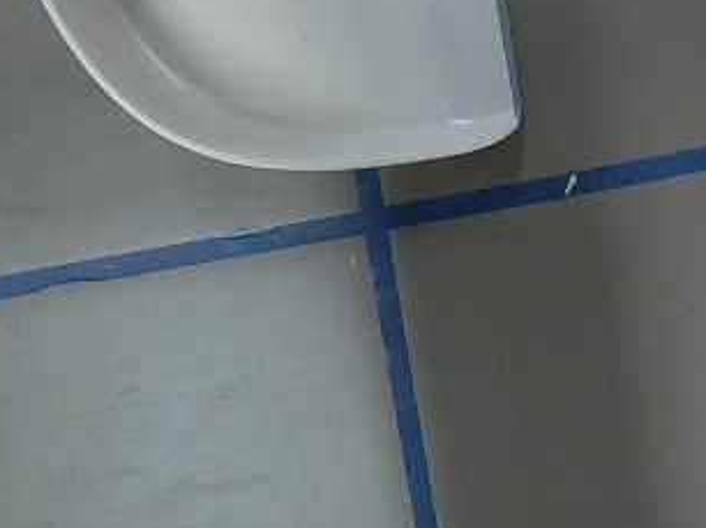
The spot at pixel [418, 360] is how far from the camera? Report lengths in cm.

46.4

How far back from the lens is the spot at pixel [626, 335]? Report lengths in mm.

461

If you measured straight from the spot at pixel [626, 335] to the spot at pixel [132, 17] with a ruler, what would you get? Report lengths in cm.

24.2

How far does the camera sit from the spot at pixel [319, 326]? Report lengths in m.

0.461

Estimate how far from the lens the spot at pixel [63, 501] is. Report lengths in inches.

18.7

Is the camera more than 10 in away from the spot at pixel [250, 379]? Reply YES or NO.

YES

